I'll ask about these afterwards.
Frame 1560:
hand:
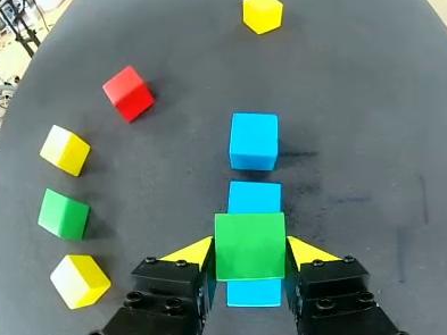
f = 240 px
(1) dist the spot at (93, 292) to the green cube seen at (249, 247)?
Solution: Close to 0.123 metres.
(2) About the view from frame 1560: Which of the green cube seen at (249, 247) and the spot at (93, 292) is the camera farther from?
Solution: The spot at (93, 292) is deeper.
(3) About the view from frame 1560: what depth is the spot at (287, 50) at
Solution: Estimated at 0.205 metres.
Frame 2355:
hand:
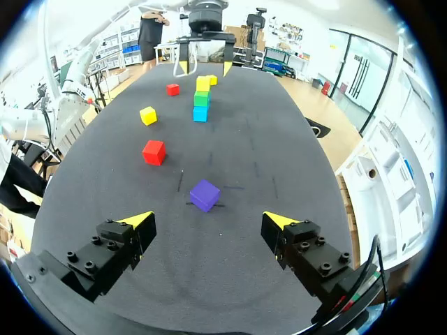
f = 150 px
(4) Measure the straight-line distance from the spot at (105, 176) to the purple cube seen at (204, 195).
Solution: Close to 0.198 metres.
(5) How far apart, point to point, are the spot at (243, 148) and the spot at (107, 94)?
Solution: About 3.135 metres apart.
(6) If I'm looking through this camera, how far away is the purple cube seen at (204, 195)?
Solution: Around 0.188 metres.
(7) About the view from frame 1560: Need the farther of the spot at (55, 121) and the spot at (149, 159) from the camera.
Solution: The spot at (55, 121), it's more distant.
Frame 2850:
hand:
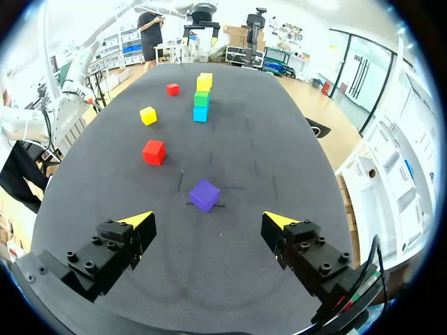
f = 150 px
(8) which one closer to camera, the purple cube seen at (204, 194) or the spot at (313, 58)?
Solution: The purple cube seen at (204, 194) is closer to the camera.
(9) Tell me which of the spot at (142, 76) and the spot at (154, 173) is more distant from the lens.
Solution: It's the spot at (142, 76).
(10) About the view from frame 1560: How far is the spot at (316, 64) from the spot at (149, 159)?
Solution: Looks like 0.169 metres.
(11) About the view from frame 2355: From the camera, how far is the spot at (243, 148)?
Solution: Somewhere near 0.288 metres.
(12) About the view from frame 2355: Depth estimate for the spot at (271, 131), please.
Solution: 0.329 metres from the camera.
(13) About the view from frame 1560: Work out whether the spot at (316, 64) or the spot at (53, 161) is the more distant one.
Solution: It's the spot at (316, 64).
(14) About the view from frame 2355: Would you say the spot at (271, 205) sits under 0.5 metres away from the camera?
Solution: Yes.
